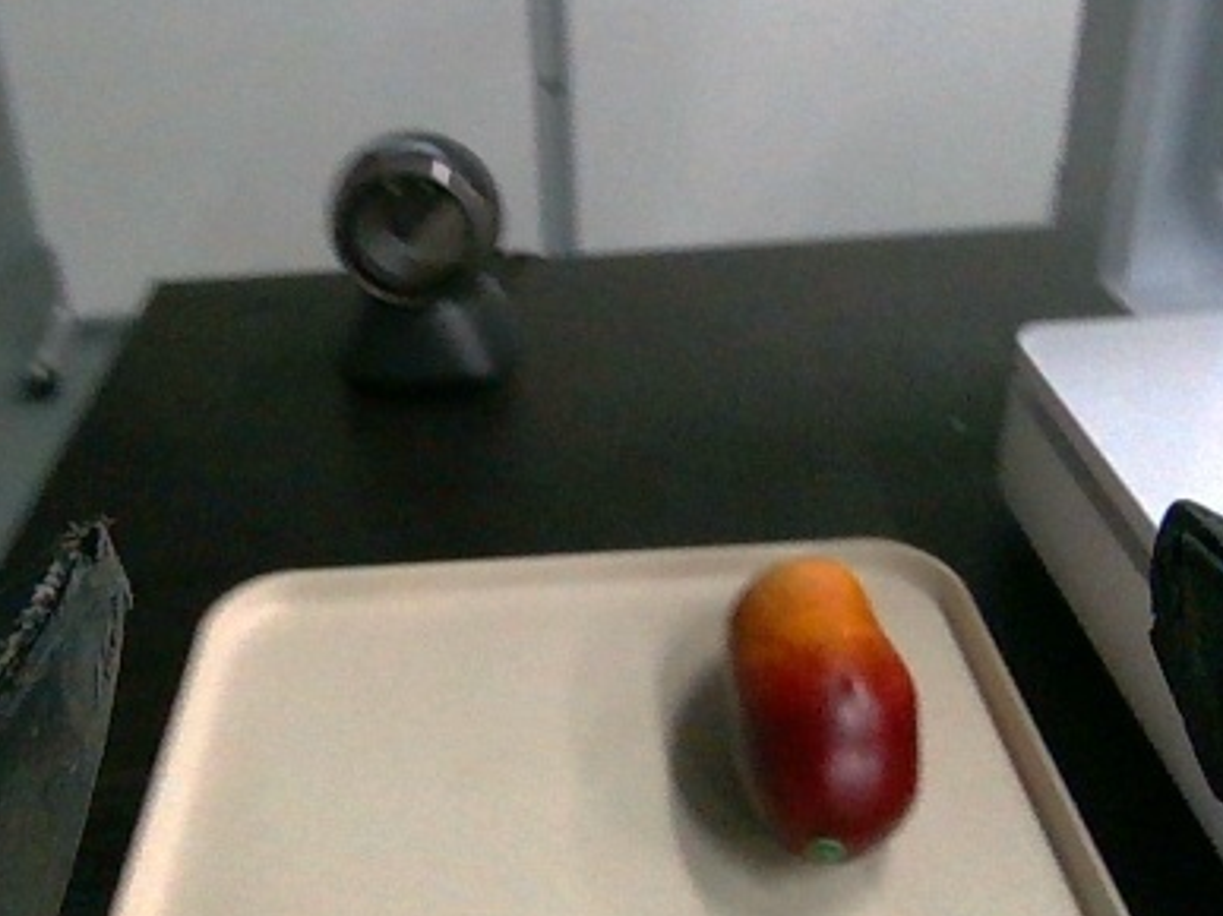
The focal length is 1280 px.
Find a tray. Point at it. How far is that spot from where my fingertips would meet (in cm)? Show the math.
Where the fingertips would meet: at (628, 565), depth ≈ 10.0 cm
Tray: at (447, 784), depth ≈ 44.9 cm
Forward = object depth - fingertip depth = 44.9 - 10.0 = 34.9 cm
Right of the fingertips ≈ -3.4 cm
Down from the fingertips ≈ 15.7 cm
Distance = sqrt(forward^2 + right^2 + down^2) = sqrt(34.9^2 + (-3.4)^2 + 15.7^2) = 38.4 cm
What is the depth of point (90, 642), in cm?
9.4
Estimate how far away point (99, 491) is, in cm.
62.4
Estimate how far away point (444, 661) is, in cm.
50.2
